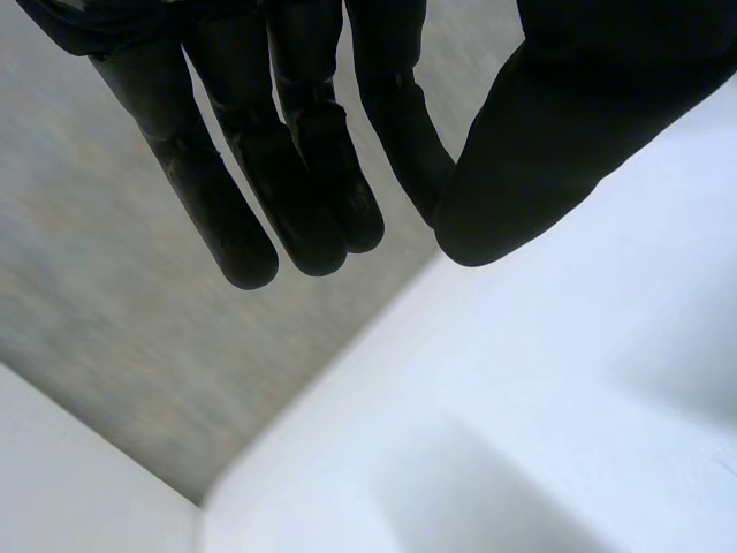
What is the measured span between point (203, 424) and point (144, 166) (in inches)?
14.73

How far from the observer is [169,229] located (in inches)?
24.31

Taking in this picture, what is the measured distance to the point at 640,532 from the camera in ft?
0.790

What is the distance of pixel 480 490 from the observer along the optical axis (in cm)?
33.4

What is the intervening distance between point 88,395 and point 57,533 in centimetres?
19.7

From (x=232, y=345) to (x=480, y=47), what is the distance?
0.611 meters

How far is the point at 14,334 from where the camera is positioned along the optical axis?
0.575m

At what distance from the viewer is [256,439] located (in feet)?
2.259

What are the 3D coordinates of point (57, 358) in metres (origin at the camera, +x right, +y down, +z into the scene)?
(-0.414, 0.104, 0.593)

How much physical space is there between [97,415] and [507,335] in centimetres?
55.4

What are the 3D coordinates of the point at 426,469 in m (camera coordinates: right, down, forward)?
(0.049, 0.163, 0.389)

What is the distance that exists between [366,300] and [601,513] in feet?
1.607

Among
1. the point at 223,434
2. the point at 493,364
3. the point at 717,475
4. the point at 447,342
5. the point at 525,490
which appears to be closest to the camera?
the point at 717,475

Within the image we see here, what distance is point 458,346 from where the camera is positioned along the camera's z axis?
49.6 cm

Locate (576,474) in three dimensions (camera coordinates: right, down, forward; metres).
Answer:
(0.134, 0.126, 0.291)

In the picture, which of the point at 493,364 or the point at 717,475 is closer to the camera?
the point at 717,475

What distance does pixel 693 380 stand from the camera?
0.929ft

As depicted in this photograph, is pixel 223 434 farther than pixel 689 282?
Yes

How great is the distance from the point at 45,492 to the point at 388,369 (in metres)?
0.400

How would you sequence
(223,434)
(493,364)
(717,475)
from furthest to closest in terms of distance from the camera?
(223,434)
(493,364)
(717,475)

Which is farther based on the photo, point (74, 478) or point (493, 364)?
point (74, 478)

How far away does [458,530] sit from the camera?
321mm

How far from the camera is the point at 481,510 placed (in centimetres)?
32.0
